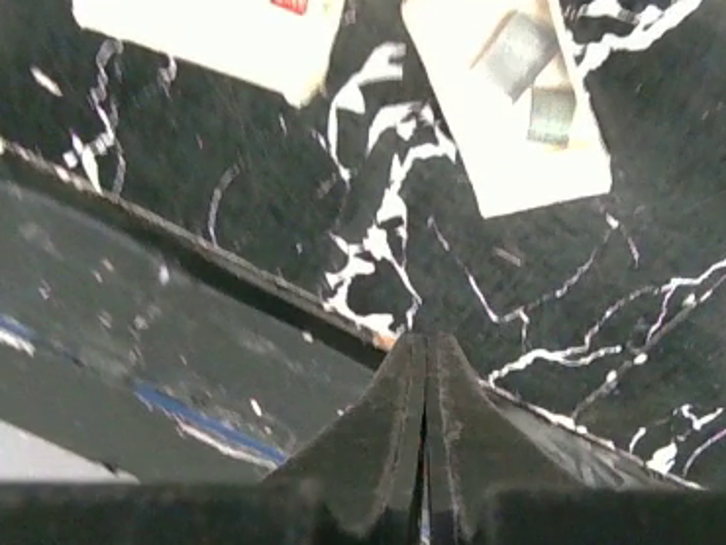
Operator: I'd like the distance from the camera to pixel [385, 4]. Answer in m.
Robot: It's about 0.170 meters away.
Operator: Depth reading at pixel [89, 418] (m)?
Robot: Its depth is about 0.301 meters.
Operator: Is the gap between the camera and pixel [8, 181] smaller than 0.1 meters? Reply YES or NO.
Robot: NO.
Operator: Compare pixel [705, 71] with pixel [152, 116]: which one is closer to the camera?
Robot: I'd say pixel [705, 71].
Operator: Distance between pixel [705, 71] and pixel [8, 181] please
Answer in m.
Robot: Somewhere around 0.199 meters.
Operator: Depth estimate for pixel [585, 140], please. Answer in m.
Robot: It's about 0.166 meters away.
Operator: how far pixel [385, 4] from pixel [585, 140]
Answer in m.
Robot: That's roughly 0.054 meters.
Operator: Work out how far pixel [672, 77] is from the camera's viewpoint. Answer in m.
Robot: The camera is 0.163 meters from pixel [672, 77].
